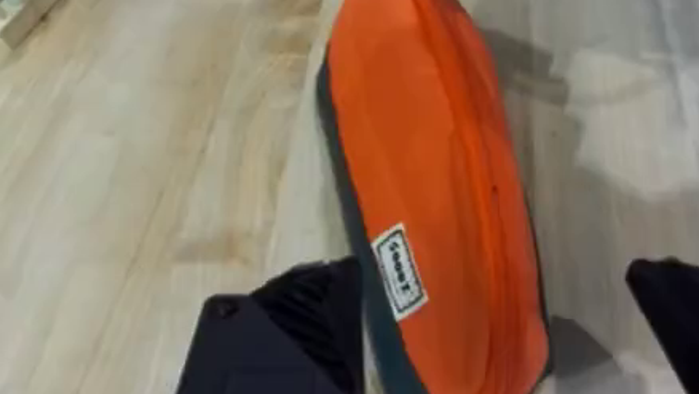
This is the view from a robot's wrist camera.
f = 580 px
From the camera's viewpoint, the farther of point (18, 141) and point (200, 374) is point (18, 141).
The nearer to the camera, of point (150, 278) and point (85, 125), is point (150, 278).
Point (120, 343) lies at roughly 0.269 meters from the camera.
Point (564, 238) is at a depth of 0.299 meters.
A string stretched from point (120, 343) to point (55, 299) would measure 0.041 meters.
